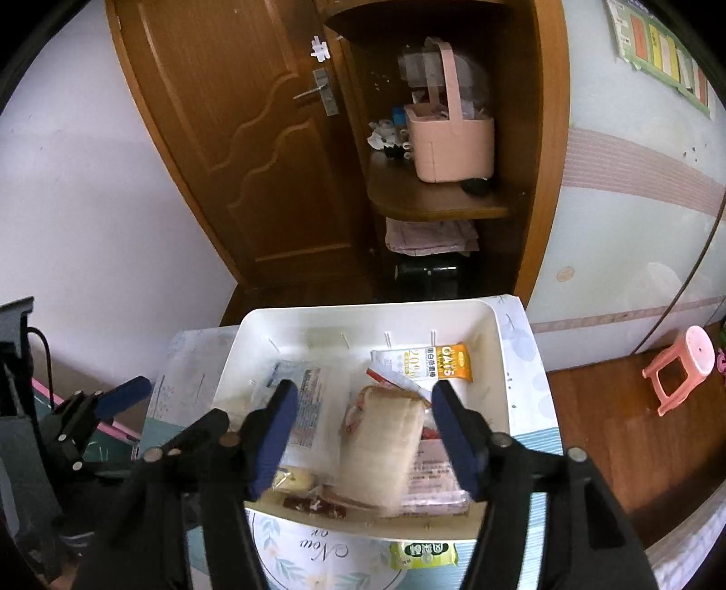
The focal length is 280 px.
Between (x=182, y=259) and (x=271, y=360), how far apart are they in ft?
3.386

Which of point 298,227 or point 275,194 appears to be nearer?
point 275,194

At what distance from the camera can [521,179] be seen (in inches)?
15.59

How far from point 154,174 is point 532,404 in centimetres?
144.9

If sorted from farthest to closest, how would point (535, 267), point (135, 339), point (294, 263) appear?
point (294, 263) → point (135, 339) → point (535, 267)

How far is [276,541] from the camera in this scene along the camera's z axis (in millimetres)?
240

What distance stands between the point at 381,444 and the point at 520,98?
0.519m

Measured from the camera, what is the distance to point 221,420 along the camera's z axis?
134 mm

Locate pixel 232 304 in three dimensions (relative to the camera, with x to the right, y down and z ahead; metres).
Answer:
(-0.741, -0.045, 1.445)

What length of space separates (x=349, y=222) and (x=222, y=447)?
1214 millimetres

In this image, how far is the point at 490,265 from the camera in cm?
69.1

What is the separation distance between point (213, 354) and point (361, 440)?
0.342m

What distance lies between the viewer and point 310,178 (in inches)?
40.54

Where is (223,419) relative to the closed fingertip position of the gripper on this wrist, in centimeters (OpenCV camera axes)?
(-8.2, 2.5, 0.8)

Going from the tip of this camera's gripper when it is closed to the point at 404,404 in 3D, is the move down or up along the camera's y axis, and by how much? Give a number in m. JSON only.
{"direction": "down", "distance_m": 0.048}

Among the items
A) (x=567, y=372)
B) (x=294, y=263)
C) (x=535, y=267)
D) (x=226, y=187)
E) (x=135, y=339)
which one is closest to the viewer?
(x=535, y=267)

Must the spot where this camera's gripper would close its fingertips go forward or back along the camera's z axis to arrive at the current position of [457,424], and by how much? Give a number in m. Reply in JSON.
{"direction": "back", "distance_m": 0.044}

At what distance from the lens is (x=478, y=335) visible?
12.62 inches

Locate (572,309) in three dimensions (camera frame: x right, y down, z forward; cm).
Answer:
(57.6, -1.0, 60.8)

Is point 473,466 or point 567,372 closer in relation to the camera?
point 473,466

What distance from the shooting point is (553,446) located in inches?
9.63

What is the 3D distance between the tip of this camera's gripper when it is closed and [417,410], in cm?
13.4

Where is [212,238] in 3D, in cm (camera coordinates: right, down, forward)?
(-78.8, -38.7, 125.8)

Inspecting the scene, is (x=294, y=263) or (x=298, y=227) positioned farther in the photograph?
(x=294, y=263)

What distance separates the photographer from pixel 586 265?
0.484 metres

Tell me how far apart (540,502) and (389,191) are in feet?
2.015

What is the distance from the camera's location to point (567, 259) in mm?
479
